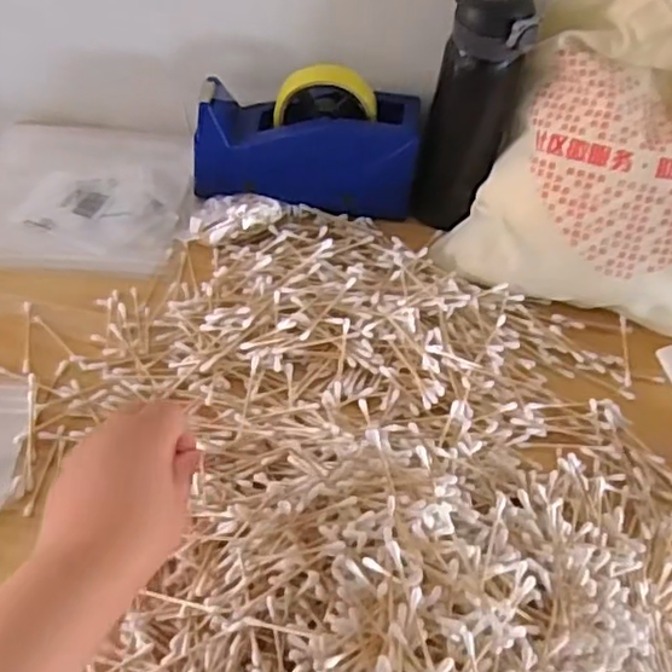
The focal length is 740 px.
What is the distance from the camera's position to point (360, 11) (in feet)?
2.108

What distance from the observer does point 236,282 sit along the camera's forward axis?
622mm

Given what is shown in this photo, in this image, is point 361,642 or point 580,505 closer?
point 361,642

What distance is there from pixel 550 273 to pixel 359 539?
302mm

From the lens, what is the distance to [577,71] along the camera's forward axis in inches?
22.30

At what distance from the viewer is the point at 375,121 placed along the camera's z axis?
650 millimetres

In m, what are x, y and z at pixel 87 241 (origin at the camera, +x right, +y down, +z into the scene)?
(-0.223, -0.085, 0.653)

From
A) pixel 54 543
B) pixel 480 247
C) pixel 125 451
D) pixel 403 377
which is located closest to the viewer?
pixel 54 543

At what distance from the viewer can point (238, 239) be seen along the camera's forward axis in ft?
2.129

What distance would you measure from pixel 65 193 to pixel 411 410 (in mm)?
383

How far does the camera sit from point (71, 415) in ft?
1.783

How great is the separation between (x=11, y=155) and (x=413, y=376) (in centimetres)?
44.7

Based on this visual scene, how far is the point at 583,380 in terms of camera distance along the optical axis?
60.9 cm

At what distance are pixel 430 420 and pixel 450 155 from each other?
0.241 metres

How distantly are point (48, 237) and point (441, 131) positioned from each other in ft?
1.188

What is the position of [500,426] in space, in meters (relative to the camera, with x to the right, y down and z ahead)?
(0.125, 0.069, 0.567)

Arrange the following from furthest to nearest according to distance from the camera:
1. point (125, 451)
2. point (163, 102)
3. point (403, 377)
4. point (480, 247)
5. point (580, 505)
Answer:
point (163, 102), point (480, 247), point (403, 377), point (580, 505), point (125, 451)

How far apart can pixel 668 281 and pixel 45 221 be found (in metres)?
0.539

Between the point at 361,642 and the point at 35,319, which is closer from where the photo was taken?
the point at 361,642

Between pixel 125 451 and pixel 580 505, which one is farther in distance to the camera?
pixel 580 505

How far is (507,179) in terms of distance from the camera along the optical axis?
62.6cm

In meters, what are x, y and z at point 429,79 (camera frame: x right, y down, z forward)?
(0.082, -0.225, 0.647)

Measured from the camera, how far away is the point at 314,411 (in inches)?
21.51
